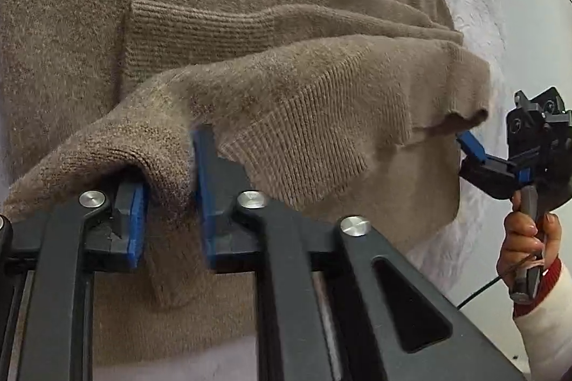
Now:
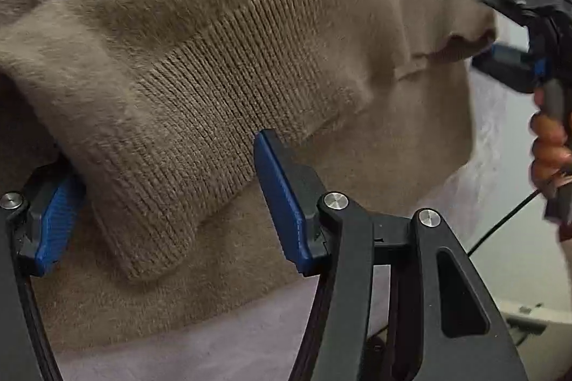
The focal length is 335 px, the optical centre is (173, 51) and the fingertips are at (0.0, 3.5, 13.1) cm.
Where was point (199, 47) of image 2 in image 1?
[262, 129]
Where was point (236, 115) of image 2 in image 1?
[280, 185]
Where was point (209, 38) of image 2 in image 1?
[270, 122]
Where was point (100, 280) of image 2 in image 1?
[137, 307]
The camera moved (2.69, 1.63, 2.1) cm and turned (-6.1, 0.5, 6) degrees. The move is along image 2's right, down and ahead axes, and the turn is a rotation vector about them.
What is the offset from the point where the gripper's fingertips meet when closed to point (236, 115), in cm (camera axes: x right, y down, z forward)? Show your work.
In image 1: (280, 185)
Lens distortion: too large to triangulate
Estimated depth ≈ 13.8 cm
Right of the camera = (x − centre x) × depth / focal length = (236 − 173) × 13.8 / 335 = 2.6 cm
Down from the camera = (y − centre y) × depth / focal length = (115 − 51) × 13.8 / 335 = 2.6 cm
Offset = (right, down, depth) − fingertips = (2.6, 2.6, 13.8) − (0.0, 3.5, 13.1) = (2.6, -0.9, 0.7) cm
Is that point where the fingertips would close? maybe
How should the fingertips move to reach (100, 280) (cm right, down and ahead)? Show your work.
In image 1: (137, 307)
Lens distortion: too large to triangulate
Estimated depth ≈ 13.7 cm
Right of the camera ≈ -3.7 cm
Down from the camera ≈ 11.5 cm
Offset = (right, down, depth) − fingertips = (-3.7, 11.5, 13.7) − (0.0, 3.5, 13.1) = (-3.7, 8.0, 0.6) cm
Is that point where the fingertips would close? no
